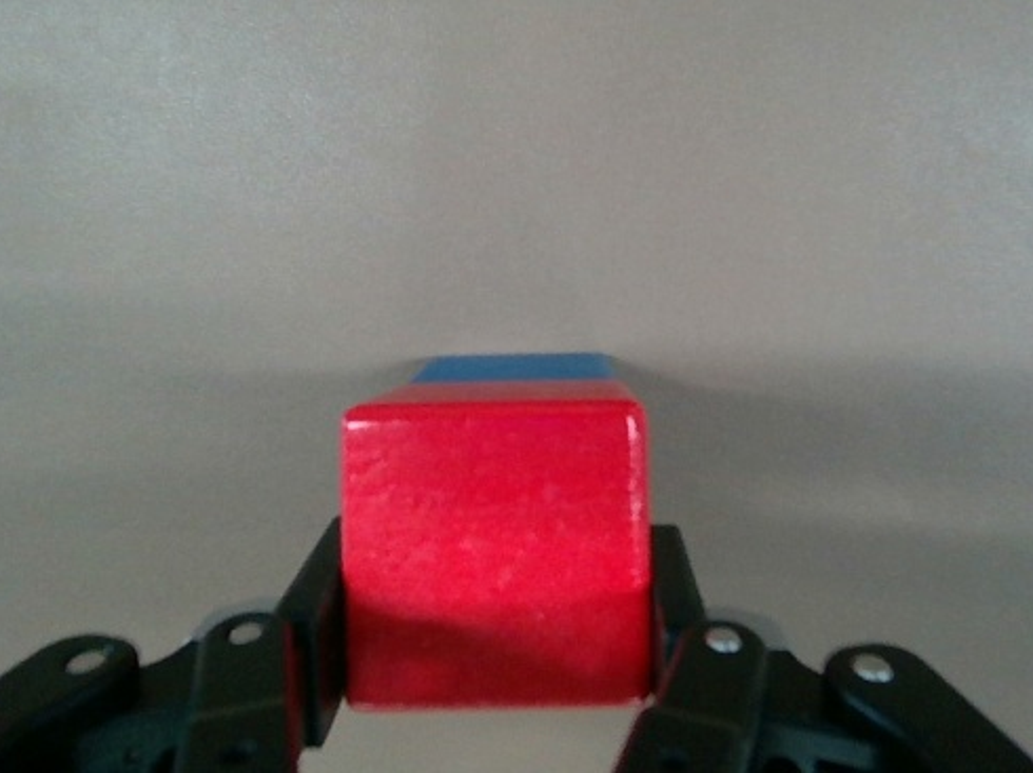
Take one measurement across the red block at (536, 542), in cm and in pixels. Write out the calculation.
True span ≈ 5.0 cm
Opposite edges: (342, 546), (647, 541)
Span in pixels = sqrt((647 - 342)^2 + (546 - 541)^2) = 305 px
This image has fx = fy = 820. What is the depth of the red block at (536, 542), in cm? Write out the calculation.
Distance from the camera = focal length * true span / span in pixels = 820 * 5.0 / 305 = 13.4 cm
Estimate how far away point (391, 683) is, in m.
0.132
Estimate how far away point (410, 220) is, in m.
0.231
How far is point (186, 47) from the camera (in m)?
0.230
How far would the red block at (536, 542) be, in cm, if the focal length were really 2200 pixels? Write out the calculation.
Distance from the camera = focal length * true span / span in pixels = 2200 * 5.0 / 305 = 36.1 cm
